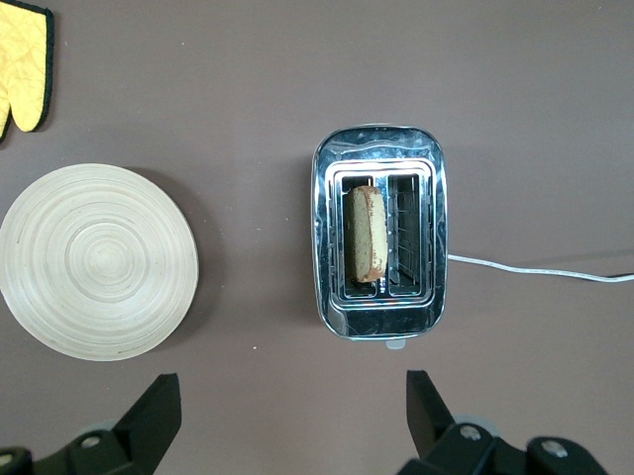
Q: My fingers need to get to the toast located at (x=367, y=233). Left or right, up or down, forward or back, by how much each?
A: Right: 64 mm; up: 37 mm; forward: 250 mm
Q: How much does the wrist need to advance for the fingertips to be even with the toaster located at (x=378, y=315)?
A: 272 mm
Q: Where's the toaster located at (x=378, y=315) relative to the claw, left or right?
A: Right
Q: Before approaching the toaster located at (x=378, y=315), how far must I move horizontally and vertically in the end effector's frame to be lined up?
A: Right: 82 mm; down: 60 mm
